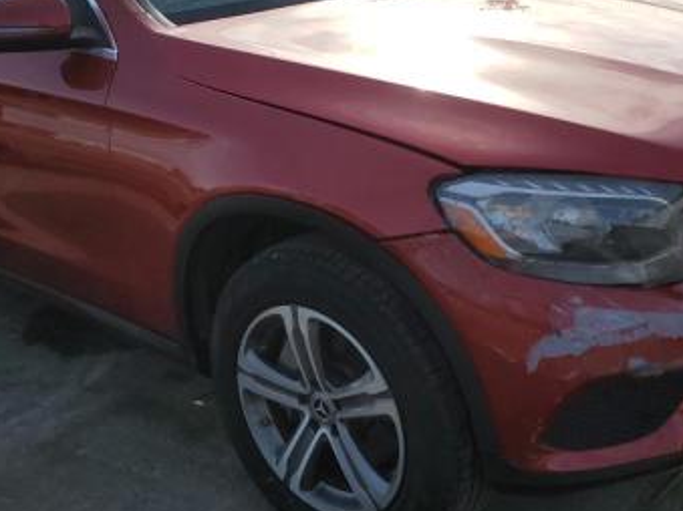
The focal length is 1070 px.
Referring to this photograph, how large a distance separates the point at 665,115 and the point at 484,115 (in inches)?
15.2

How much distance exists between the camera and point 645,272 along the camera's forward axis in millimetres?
2064

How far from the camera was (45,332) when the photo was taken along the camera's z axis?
4.09 metres

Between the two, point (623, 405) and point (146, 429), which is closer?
point (623, 405)

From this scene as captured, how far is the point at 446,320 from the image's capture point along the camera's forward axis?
214cm

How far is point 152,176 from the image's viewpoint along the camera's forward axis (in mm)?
2697

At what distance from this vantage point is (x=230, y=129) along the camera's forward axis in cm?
248

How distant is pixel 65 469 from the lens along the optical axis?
124 inches

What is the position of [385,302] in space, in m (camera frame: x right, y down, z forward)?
(0.09, 0.10, 2.22)

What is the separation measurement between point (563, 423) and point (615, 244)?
1.21 feet

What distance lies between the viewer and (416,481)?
2.32 meters

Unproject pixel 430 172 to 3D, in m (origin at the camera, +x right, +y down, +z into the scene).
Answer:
(0.18, -0.17, 2.14)

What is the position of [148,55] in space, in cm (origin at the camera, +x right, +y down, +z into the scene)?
(-49, -51, 270)

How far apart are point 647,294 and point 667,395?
209 millimetres

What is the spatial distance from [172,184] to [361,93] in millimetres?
587

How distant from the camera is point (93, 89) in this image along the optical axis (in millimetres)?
2827

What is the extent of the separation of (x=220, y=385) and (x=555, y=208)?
1.05 m

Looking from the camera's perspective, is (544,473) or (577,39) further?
(577,39)

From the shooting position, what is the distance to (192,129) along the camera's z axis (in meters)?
2.58

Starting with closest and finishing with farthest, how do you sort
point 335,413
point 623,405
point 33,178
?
point 623,405, point 335,413, point 33,178

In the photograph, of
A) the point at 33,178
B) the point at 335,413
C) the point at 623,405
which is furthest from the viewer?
the point at 33,178

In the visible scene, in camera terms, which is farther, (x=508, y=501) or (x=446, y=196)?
(x=508, y=501)

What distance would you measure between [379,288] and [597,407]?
499 mm
